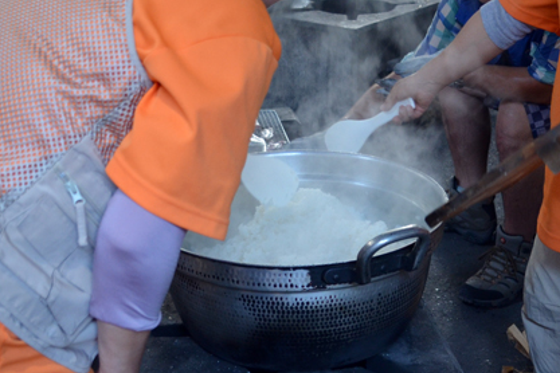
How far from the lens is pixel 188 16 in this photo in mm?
1238

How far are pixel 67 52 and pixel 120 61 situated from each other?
84 millimetres

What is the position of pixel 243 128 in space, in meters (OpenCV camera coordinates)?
(-0.05, -0.09, 1.27)

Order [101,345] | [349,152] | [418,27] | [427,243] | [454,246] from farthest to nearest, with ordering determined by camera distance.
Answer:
[418,27], [454,246], [349,152], [427,243], [101,345]

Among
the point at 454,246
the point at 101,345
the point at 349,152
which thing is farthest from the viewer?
the point at 454,246

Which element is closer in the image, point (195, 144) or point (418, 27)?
point (195, 144)

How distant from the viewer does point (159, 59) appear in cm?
123

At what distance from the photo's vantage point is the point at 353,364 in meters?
2.12

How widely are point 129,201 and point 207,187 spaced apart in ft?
0.39

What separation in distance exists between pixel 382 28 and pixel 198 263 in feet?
14.8

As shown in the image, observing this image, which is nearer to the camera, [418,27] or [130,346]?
[130,346]

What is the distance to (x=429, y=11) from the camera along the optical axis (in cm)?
688

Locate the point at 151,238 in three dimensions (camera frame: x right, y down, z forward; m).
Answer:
(-0.20, 0.08, 1.26)

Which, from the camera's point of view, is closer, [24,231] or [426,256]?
[24,231]

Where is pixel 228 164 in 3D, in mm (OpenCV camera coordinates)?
(-77, -34, 1263)

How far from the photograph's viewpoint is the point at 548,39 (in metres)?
3.33

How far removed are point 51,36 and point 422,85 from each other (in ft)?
4.84

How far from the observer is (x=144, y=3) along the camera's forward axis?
4.15 feet

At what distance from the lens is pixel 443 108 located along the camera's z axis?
4.30 metres

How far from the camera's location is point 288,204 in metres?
2.36

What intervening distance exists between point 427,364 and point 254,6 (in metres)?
1.24

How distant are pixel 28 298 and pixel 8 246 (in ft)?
0.32

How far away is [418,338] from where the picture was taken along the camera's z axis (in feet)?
7.51
